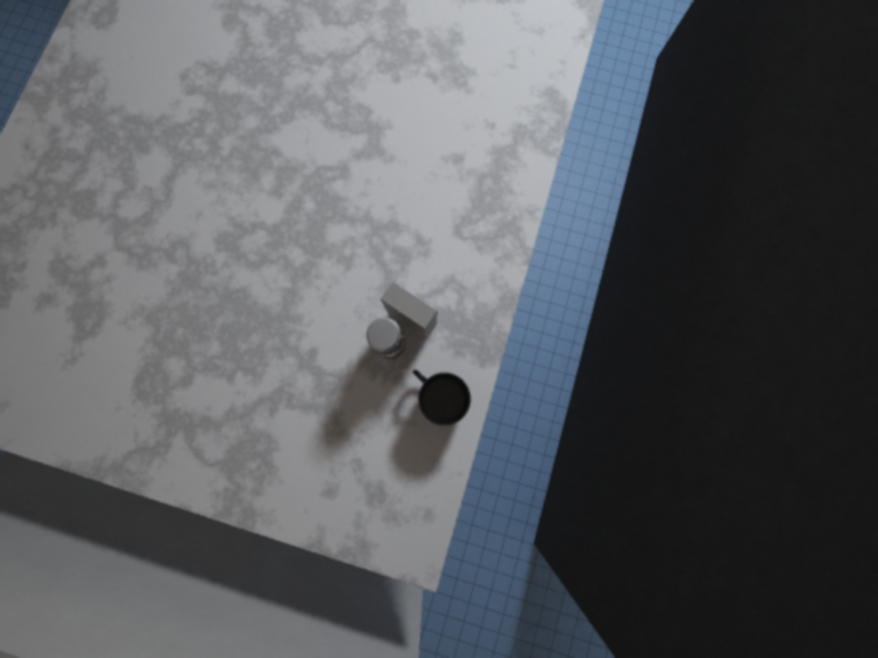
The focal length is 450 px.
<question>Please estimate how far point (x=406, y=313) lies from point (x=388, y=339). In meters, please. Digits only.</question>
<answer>0.051</answer>
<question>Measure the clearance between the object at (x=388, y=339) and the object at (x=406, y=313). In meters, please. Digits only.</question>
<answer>0.017</answer>
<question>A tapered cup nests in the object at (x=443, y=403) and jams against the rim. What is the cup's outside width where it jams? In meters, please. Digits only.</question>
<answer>0.080</answer>
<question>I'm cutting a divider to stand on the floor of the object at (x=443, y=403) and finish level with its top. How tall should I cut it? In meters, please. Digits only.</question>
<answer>0.072</answer>
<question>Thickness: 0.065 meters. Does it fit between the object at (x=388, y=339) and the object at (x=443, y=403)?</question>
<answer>No.</answer>
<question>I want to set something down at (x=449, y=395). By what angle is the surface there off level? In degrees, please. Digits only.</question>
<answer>0</answer>
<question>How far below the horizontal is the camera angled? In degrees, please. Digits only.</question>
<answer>80</answer>
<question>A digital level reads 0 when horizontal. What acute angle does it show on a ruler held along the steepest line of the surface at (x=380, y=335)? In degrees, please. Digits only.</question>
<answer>0</answer>
